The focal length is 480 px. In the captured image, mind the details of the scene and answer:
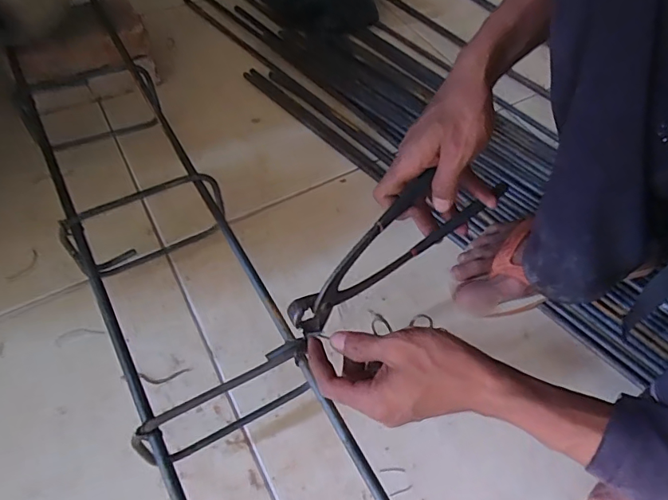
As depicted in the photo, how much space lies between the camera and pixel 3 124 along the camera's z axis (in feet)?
2.10

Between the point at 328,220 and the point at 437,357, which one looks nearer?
the point at 437,357

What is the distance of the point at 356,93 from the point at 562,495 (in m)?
0.54

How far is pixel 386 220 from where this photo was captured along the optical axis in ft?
1.25

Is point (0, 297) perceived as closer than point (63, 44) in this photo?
Yes

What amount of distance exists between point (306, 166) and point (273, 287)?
0.18 metres

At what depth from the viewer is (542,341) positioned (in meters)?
0.47

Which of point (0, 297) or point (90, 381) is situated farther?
point (0, 297)

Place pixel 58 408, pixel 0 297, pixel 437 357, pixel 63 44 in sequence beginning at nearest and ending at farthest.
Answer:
1. pixel 437 357
2. pixel 58 408
3. pixel 0 297
4. pixel 63 44

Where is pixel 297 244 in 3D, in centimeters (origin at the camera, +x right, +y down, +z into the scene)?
(-3.8, -0.7, 55.0)

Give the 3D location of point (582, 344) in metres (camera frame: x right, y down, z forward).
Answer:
(0.255, 0.096, 0.460)

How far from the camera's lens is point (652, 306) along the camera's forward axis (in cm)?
35.0

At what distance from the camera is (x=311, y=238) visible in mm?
553

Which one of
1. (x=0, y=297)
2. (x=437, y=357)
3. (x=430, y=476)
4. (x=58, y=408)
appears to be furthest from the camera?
(x=0, y=297)

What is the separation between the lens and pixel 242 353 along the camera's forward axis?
1.560ft

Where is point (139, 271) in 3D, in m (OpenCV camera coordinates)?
(-0.193, 0.022, 0.512)

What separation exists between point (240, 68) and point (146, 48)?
4.84 inches

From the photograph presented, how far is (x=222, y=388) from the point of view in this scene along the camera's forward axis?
0.35m

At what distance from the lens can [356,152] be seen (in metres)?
0.62

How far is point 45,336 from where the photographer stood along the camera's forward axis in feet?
1.63

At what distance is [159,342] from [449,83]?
1.175 feet

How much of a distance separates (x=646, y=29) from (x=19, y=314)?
56.3 centimetres

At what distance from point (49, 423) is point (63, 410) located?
1.3cm
